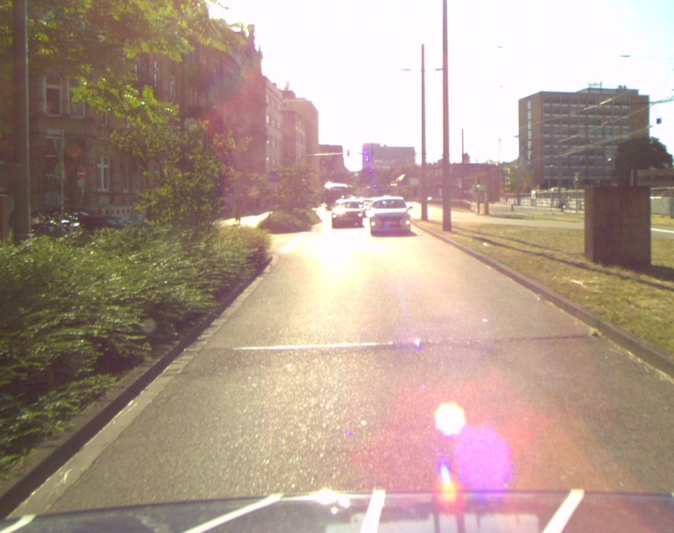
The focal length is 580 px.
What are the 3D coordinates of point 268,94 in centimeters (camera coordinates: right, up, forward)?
(-899, 2328, 7729)

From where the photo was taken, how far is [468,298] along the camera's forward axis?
9561 mm

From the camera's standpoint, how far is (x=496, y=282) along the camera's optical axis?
1092cm

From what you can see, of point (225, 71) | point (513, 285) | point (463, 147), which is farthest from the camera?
point (463, 147)

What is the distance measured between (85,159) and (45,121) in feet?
9.12

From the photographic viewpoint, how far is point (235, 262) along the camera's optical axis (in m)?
10.0

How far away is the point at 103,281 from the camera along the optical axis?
21.7 ft

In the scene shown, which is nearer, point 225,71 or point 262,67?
point 225,71

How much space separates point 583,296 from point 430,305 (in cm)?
234

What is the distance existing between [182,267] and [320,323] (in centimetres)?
192

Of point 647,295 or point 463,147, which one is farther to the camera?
point 463,147

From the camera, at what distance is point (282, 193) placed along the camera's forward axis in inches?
1338

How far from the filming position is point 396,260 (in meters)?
14.2

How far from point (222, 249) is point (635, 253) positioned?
319 inches

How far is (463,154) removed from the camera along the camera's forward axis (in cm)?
6196

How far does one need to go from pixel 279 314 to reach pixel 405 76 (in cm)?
2577

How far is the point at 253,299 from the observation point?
989 centimetres

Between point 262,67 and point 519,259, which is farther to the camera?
point 262,67

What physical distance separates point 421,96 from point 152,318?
91.0ft

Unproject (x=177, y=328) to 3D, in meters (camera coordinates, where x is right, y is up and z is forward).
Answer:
(-1.64, -0.62, 6.40)

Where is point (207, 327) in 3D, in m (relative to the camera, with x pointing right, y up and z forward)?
(-1.53, -0.70, 7.37)

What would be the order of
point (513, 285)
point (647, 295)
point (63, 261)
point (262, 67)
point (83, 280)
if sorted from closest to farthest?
point (83, 280) → point (63, 261) → point (647, 295) → point (513, 285) → point (262, 67)

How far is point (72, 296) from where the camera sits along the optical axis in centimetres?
592
